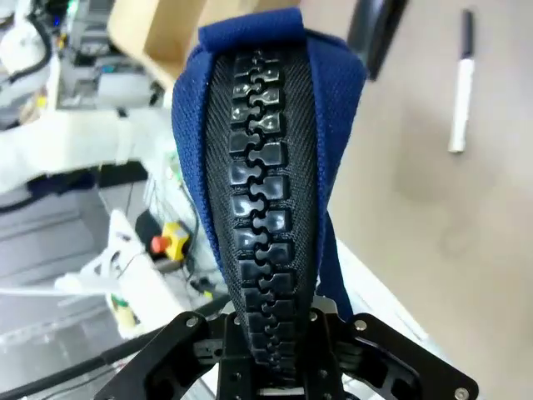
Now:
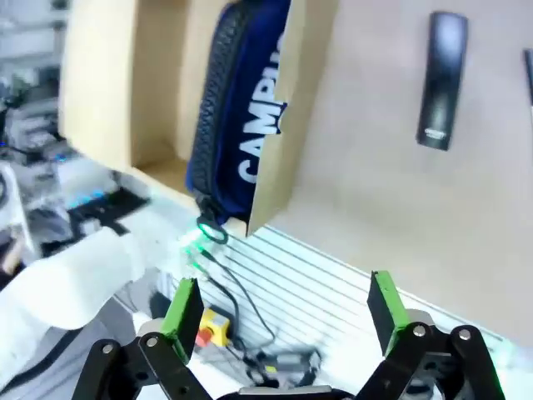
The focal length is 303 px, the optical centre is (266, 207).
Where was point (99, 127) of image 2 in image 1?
[132, 23]
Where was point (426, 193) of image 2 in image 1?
hidden
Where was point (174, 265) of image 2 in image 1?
[157, 164]
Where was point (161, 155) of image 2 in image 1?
[173, 55]
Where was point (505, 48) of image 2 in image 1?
[447, 13]
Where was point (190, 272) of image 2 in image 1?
[169, 178]
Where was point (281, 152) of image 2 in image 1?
hidden
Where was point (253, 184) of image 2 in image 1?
hidden
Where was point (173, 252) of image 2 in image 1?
[158, 149]
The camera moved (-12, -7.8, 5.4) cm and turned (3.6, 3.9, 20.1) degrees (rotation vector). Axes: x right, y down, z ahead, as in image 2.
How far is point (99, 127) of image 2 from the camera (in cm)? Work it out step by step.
Match in image 1: (132, 23)
Lens distortion: too large to triangulate
Depth by eye ≈ 35.2 cm
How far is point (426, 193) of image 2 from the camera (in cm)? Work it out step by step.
Match in image 1: hidden, so can't triangulate
Depth by eye ≈ 26.4 cm
